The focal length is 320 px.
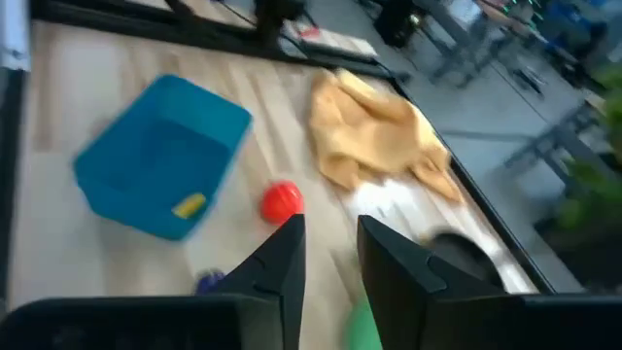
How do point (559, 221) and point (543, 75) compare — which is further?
point (543, 75)

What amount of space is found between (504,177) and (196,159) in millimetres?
2854

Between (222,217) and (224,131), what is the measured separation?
0.125m

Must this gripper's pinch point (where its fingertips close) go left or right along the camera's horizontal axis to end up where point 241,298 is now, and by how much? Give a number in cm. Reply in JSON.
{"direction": "left", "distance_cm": 1.8}

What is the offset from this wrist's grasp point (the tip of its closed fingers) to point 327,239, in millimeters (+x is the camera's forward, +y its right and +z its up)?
(329, 15, -72)

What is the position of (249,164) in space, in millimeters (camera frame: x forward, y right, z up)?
(461, -86, 14)

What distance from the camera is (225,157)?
0.447 m

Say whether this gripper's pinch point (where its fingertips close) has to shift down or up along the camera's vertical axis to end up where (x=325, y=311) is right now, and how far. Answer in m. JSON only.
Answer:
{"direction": "down", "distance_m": 0.142}

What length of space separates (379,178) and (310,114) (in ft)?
0.574

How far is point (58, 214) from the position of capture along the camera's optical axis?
0.312m

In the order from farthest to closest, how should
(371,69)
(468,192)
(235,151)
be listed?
(371,69) > (468,192) > (235,151)

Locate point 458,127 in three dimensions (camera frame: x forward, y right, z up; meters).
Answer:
(2.822, 1.337, 0.415)

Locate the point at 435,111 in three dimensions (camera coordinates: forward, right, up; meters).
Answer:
(2.827, 1.138, 0.563)

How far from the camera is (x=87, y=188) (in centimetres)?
28.3

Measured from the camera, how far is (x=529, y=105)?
3.924 meters

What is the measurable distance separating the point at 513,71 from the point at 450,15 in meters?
1.378

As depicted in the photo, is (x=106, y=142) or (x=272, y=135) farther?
(x=272, y=135)

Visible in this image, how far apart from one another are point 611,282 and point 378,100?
89.63 inches

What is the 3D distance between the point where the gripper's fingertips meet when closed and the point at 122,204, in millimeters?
258

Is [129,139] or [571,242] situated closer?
[129,139]

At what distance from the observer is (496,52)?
11.081 feet

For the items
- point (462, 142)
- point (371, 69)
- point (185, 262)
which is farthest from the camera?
point (462, 142)

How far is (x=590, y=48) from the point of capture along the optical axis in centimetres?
319.2

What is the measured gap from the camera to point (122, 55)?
48.3 centimetres

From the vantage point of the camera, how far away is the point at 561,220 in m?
2.282

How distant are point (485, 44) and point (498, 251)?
353.6 centimetres

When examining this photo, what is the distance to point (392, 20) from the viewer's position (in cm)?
342.1
